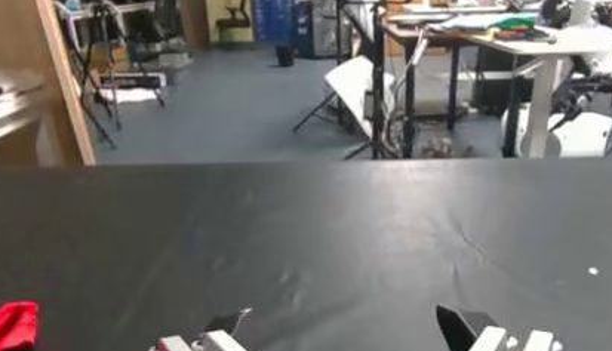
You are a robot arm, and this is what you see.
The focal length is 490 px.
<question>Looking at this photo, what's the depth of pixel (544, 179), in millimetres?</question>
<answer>524</answer>
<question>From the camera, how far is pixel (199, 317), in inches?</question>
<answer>13.6</answer>
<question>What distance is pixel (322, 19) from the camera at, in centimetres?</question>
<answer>615.9</answer>
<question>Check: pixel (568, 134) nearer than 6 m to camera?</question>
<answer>Yep</answer>
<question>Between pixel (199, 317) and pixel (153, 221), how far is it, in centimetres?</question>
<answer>17.0</answer>
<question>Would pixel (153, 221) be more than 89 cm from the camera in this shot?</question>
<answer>Nope</answer>
